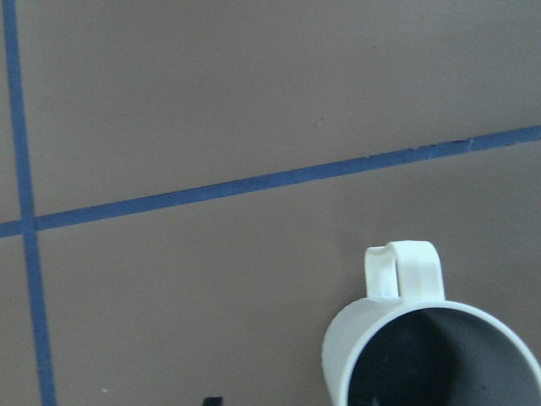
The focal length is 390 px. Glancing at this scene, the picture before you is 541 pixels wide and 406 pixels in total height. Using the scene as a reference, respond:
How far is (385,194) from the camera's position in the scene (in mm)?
266

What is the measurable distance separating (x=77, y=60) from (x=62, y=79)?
0.018 metres

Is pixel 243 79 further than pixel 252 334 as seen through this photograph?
Yes

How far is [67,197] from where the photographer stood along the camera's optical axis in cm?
27.2

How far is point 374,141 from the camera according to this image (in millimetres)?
272

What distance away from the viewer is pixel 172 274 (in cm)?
26.2

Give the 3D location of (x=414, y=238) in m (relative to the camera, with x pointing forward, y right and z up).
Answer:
(0.261, 0.095, -0.022)

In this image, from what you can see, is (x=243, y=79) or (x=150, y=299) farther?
(x=243, y=79)

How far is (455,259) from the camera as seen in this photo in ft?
0.847

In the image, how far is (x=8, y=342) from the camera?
25.9 centimetres

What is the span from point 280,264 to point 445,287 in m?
0.109

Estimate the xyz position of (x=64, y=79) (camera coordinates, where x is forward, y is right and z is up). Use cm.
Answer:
(28.6, -15.0, 9.2)

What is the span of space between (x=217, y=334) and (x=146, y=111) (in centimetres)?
16.2

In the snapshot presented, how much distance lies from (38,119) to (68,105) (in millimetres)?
23

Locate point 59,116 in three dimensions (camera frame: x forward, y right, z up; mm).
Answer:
(282, -152, 64)

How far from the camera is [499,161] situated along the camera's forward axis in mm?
267

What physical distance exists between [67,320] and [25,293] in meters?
0.035

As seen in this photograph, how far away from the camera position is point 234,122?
277mm

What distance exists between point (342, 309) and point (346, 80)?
0.158 metres

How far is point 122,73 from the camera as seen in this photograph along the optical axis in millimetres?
285
